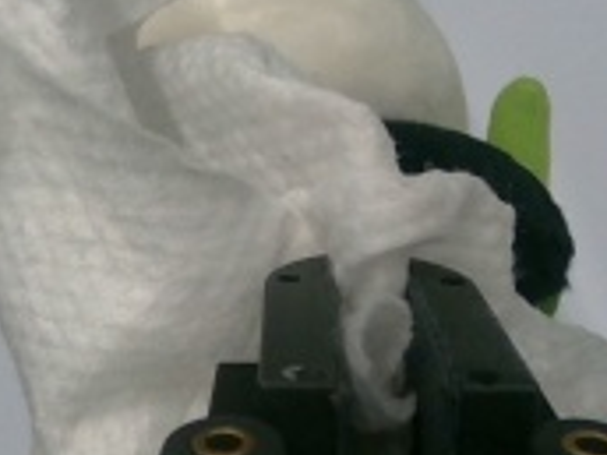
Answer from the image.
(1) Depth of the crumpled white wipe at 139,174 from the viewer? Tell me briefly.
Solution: Along the camera's viewing axis, the crumpled white wipe at 139,174 is 107 mm out.
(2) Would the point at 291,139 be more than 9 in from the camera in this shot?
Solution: No.
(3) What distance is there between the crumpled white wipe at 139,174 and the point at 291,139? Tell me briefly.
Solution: From the crumpled white wipe at 139,174 to the point at 291,139 it is 27 mm.
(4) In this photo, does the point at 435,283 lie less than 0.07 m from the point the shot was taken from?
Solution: No.
